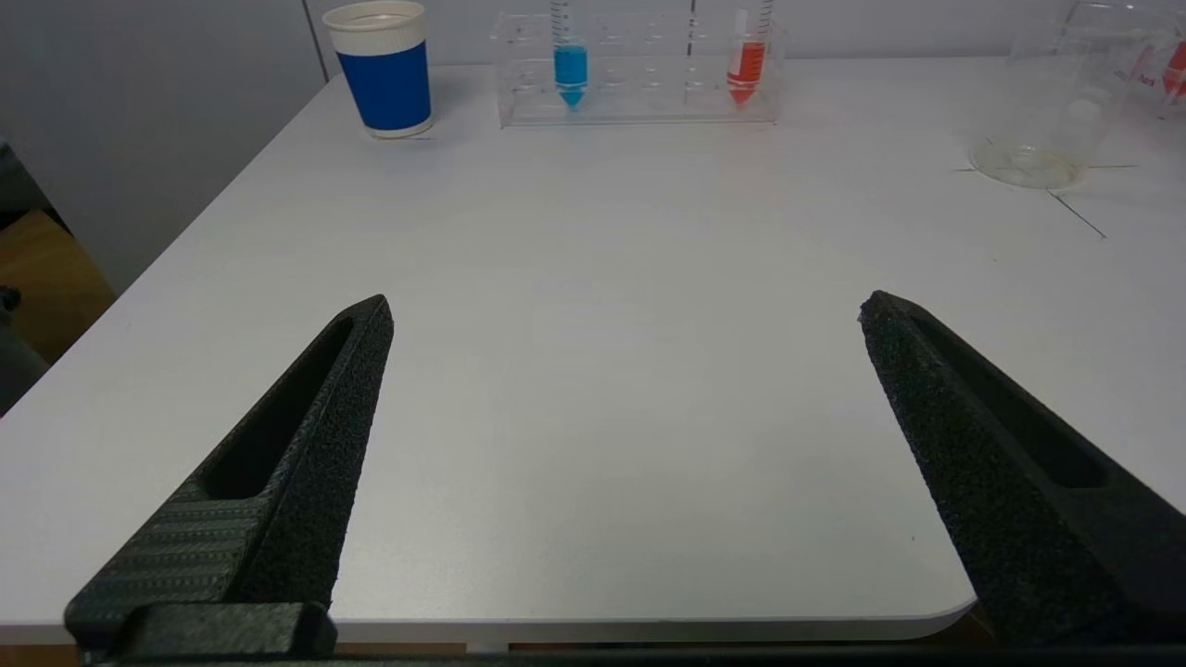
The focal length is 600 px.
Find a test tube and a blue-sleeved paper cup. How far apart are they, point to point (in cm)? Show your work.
Test tube: pixel (570, 70), depth ≈ 50.9 cm
Blue-sleeved paper cup: pixel (376, 29), depth ≈ 43.9 cm
Offset across the image ≈ 14.1 cm
Depth offset = 50.9 − 43.9 = 7.0 cm
Total distance = √(offset across the image² + depth offset²) = √(14.1² + 7.0²) = 15.7 cm
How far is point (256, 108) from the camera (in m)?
0.758
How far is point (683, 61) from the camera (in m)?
0.532
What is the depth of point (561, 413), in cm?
27.4
